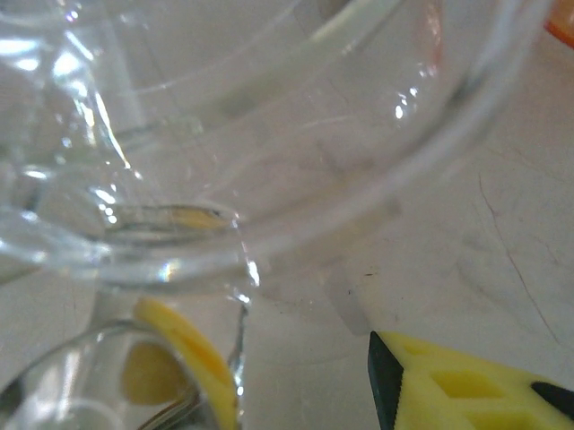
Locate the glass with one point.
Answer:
(179, 242)

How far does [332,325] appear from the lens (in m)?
0.13

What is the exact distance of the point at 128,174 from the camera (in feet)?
0.58

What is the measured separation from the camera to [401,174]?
144mm

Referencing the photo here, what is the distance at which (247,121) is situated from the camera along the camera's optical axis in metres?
0.17

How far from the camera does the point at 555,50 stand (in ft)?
0.47

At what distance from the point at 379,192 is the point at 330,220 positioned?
23mm

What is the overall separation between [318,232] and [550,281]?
80 mm

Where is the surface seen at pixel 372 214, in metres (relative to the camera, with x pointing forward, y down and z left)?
(0.138, -0.001, -0.035)

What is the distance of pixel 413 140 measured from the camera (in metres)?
0.15

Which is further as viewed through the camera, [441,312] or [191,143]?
[191,143]

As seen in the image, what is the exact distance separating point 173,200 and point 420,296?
113mm

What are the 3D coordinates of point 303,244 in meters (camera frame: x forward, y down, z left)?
(0.143, 0.011, -0.008)

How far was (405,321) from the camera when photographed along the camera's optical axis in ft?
0.40

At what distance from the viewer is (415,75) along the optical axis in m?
0.16

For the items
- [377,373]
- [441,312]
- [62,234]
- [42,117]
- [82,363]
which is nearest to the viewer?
[377,373]

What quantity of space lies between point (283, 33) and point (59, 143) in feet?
0.45

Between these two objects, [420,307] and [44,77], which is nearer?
[420,307]
